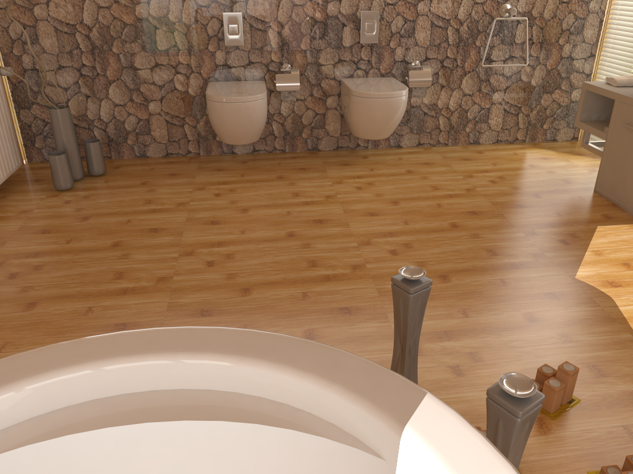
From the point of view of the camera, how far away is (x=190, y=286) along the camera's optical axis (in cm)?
227

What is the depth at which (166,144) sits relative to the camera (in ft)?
12.3

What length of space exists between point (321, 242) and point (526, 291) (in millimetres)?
941

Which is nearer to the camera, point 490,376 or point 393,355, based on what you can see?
point 393,355

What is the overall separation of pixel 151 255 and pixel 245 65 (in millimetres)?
1645

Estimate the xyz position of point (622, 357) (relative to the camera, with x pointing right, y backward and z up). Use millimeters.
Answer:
(1030, -1843, -404)

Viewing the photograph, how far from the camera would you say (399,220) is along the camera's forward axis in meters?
2.86

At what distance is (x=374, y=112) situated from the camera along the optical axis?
11.0 feet

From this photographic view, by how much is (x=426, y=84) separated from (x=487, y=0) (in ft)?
2.19

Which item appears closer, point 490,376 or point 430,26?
point 490,376

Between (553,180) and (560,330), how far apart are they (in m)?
1.66

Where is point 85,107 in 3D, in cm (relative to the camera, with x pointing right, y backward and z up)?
(-151, -358, 85)

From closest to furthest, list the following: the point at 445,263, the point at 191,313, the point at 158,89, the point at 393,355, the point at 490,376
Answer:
the point at 393,355 < the point at 490,376 < the point at 191,313 < the point at 445,263 < the point at 158,89

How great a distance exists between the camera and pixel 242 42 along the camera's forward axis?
139 inches

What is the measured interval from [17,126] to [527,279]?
325 cm

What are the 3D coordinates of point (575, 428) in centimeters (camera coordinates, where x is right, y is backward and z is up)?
(74, -156, -55)

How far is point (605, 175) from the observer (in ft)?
10.2

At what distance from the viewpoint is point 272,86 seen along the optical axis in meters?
3.67

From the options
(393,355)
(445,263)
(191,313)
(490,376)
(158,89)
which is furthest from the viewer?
(158,89)

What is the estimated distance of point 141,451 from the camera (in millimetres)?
807

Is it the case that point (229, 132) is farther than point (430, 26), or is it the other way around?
point (430, 26)

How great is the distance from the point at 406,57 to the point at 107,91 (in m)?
1.98

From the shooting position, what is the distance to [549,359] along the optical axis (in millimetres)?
1834
